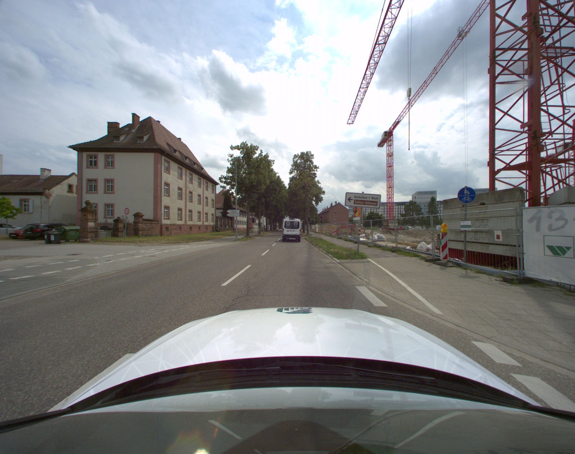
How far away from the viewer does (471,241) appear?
383 inches

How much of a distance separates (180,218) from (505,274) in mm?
38069

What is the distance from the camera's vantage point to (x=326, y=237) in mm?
30029

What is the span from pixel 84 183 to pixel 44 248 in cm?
1966

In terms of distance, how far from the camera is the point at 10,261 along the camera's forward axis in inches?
365

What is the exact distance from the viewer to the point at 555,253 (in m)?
5.09

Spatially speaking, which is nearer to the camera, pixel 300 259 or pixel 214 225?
pixel 300 259

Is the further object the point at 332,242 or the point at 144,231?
the point at 144,231

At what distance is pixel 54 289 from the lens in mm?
5452

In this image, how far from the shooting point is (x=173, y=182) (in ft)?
108

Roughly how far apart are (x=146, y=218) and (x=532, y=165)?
35489 mm

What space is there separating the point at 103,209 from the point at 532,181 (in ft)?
132

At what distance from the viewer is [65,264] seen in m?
8.71

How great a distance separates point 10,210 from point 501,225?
41948 millimetres

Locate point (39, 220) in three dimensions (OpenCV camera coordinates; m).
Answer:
(-33.64, -0.62, 28.74)

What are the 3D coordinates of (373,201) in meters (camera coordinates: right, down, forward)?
(4.14, -1.19, 10.84)

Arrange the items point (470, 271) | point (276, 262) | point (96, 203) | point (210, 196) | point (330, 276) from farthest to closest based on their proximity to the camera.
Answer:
point (210, 196), point (96, 203), point (276, 262), point (470, 271), point (330, 276)

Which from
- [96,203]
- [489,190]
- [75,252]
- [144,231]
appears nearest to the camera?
[489,190]

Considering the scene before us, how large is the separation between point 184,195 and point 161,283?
34.2 metres

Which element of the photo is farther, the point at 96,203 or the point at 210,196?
the point at 210,196

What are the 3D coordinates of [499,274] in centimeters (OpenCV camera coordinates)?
(585, 137, 606)

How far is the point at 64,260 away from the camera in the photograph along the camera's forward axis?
32.3 feet

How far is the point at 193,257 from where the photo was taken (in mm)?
10894
